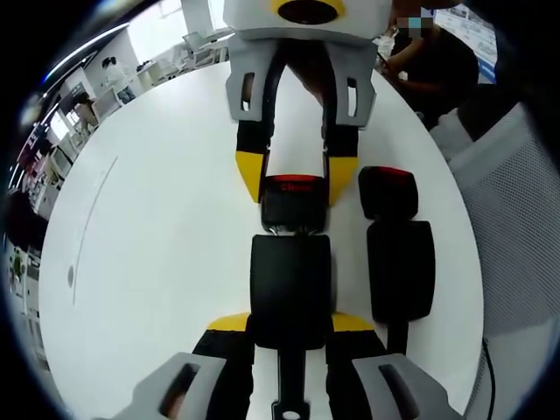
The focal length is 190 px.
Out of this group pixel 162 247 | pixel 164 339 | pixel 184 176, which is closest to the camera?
pixel 164 339

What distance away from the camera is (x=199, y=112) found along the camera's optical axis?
242mm

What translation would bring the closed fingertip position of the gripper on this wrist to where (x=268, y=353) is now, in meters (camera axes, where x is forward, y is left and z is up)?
(0.001, 0.019, -0.040)

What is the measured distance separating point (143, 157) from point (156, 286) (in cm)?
20.1

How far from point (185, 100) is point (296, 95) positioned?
0.23 meters

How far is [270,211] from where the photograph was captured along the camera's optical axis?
0.14 meters

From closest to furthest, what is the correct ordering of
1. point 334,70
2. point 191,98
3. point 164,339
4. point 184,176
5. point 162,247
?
1. point 334,70
2. point 164,339
3. point 162,247
4. point 184,176
5. point 191,98

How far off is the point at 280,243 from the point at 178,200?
133 mm

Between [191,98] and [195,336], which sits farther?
[191,98]

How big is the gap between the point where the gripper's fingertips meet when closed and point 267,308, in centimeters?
2.4

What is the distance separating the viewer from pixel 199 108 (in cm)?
24.9

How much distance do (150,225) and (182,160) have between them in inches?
3.53

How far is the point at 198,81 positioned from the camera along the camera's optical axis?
0.32m

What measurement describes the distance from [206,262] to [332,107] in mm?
157

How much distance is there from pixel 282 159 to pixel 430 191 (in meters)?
0.18

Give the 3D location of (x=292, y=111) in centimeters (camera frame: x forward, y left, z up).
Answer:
(22.4, -0.6, 15.5)

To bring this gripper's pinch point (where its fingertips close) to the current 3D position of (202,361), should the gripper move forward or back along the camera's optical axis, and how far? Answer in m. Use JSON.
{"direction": "back", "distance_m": 0.065}

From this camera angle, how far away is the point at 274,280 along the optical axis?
0.345ft

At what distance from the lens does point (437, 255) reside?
141 millimetres

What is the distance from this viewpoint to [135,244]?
0.15 m

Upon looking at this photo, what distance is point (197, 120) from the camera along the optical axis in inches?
9.14

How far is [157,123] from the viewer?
0.812ft

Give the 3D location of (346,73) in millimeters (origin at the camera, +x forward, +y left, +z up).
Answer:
(89, -39, 100)

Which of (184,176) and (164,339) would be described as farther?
(184,176)

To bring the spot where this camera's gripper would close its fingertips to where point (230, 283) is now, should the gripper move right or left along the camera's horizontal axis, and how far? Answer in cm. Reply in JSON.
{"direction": "left", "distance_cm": 5.0}

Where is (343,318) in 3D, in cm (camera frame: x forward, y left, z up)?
(9.2, -3.1, -5.3)

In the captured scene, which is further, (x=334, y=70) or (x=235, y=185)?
(x=235, y=185)
